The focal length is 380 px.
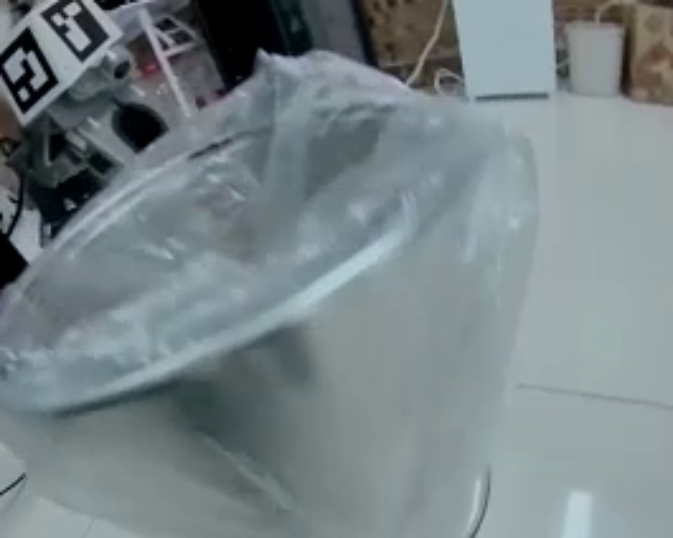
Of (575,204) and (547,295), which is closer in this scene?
(547,295)

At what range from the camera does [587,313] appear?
42.8cm

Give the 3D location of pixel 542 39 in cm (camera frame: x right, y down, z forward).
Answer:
(62.3, -77.5, 111.1)

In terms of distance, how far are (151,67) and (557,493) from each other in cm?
228.3

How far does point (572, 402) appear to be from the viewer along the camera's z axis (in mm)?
337

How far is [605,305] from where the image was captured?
429mm

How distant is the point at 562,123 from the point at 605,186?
0.423m

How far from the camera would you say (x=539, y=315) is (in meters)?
0.449

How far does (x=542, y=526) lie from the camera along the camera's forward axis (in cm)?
24.8

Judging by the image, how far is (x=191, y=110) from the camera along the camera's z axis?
1.887 meters

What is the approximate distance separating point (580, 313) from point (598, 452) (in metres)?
0.200

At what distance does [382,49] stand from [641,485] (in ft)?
6.391

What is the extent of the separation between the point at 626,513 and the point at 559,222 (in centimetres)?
49.2

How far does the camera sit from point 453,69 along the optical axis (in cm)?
163.8

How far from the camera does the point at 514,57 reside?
1188mm

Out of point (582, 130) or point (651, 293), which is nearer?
point (651, 293)

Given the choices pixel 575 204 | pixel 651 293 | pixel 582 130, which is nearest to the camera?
pixel 651 293

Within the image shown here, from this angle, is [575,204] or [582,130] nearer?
[575,204]

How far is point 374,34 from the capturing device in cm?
170.8

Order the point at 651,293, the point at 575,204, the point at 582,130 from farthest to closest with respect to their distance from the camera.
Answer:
the point at 582,130, the point at 575,204, the point at 651,293

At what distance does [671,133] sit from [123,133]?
1.193 m

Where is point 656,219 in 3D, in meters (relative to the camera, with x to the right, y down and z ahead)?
(0.536, -0.117, 0.546)

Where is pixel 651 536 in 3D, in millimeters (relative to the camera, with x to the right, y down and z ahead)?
(265, 209, 204)
